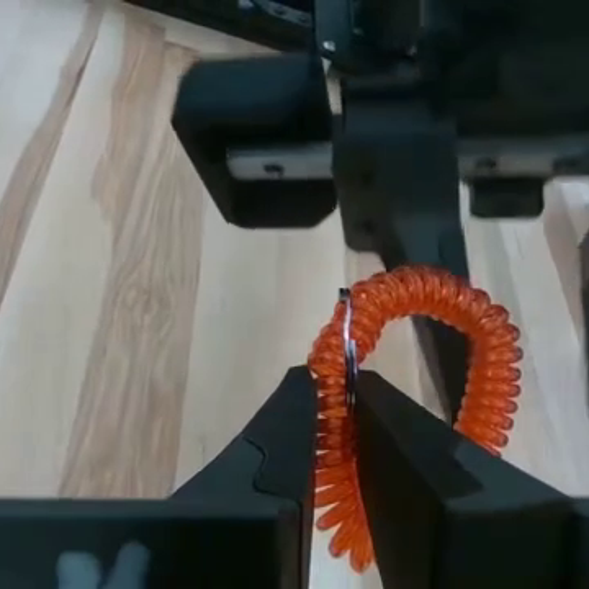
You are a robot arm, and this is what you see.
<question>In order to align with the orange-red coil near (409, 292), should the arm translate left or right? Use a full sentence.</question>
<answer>For alignment with the orange-red coil near (409, 292), the direction of travel is right.</answer>
